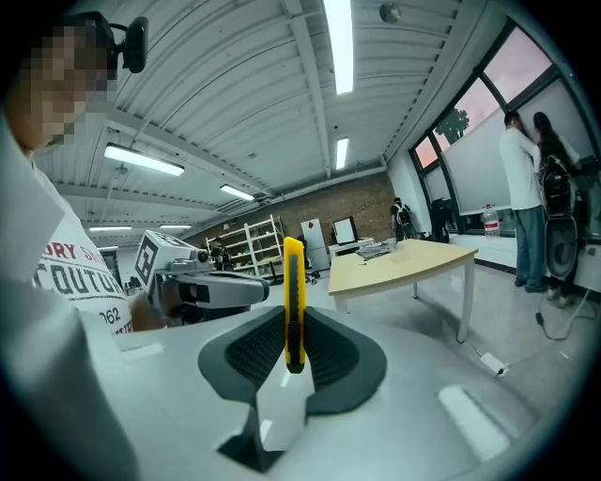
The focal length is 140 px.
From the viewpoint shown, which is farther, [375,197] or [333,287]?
[375,197]

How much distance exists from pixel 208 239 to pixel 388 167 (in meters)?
7.42

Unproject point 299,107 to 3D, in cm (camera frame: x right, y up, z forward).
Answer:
(2.8, 193.8, 167.5)

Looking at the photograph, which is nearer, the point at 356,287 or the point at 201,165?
the point at 356,287

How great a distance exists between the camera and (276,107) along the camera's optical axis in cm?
159.7

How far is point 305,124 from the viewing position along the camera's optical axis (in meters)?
2.08

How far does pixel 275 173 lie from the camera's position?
3.64 m

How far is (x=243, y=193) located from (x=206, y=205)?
1.91m

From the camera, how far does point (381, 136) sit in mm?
2694

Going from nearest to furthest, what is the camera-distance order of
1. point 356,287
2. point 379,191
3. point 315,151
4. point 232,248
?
point 356,287
point 315,151
point 379,191
point 232,248

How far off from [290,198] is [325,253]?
2321 millimetres

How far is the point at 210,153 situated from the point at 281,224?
3360 millimetres

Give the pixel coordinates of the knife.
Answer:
(293, 302)

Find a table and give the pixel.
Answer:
(404, 258)

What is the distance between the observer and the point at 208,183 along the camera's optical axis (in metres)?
3.09

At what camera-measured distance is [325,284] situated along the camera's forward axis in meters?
3.01

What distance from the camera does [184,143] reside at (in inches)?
62.11

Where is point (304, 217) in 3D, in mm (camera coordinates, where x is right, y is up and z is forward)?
(264, 699, 4949)

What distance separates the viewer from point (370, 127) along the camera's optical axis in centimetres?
233.8
